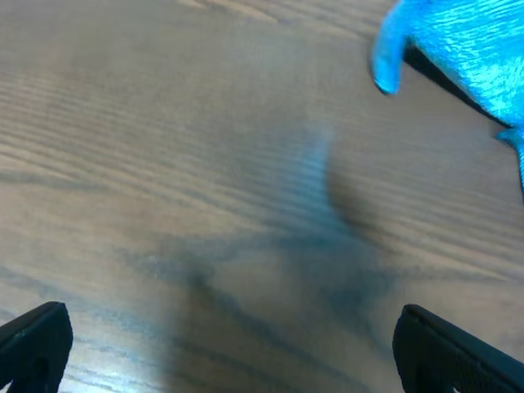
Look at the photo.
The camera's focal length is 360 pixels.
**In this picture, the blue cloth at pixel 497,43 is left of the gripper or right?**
Right.

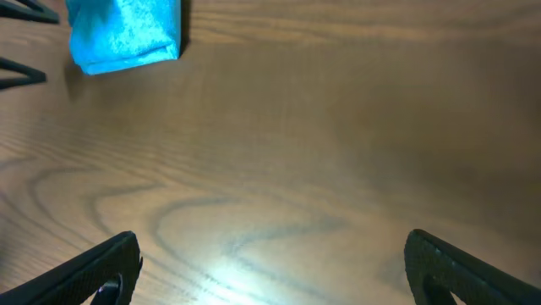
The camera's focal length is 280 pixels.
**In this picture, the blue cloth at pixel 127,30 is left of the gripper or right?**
Left.

